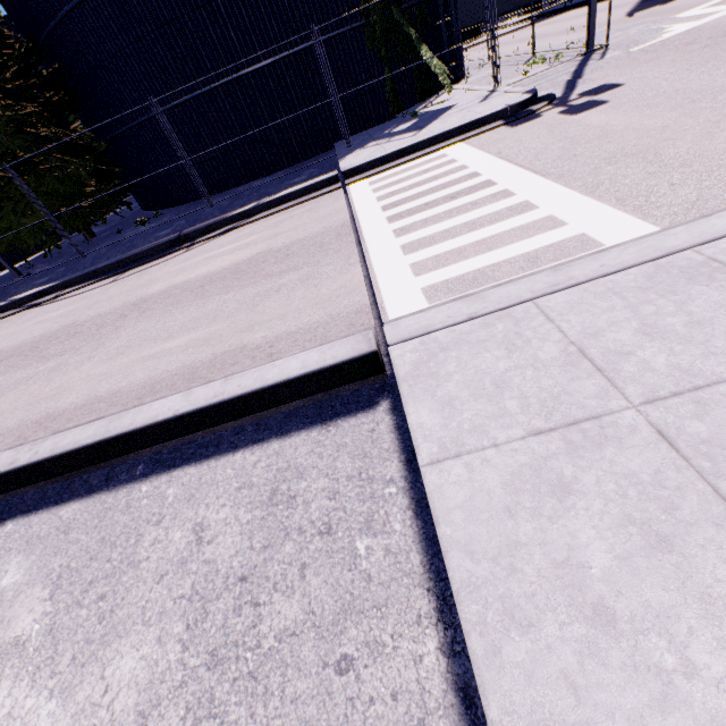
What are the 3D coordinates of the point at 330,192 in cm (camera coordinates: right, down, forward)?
(-81, -427, 907)

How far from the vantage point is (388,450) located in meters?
2.92

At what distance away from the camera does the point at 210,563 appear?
268 cm

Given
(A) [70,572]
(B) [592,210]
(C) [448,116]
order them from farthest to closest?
(C) [448,116] > (B) [592,210] > (A) [70,572]

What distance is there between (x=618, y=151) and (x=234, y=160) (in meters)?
12.4

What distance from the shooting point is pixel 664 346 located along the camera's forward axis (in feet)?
7.45

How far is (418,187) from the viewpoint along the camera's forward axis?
713 cm

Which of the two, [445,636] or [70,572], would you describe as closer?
[445,636]

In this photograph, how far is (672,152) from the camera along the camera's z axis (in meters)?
4.79

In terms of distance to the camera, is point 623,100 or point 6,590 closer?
point 6,590

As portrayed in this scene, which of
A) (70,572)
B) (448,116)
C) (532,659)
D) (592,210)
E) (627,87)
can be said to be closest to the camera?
(532,659)

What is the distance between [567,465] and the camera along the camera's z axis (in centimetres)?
191

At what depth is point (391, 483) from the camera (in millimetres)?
2691

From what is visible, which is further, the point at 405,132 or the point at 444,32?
the point at 444,32

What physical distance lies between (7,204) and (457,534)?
19714 mm

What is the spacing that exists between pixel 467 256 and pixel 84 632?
4949mm

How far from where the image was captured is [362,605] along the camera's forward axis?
215 centimetres

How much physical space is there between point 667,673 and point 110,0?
57.3ft

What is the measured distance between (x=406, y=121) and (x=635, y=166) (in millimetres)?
8956

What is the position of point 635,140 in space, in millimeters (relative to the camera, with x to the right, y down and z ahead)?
(4119, -3365, 5480)

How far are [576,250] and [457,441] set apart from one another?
9.35 feet

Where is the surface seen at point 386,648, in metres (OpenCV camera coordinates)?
(0.13, 1.54, 1.96)

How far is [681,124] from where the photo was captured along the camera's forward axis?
17.7 ft
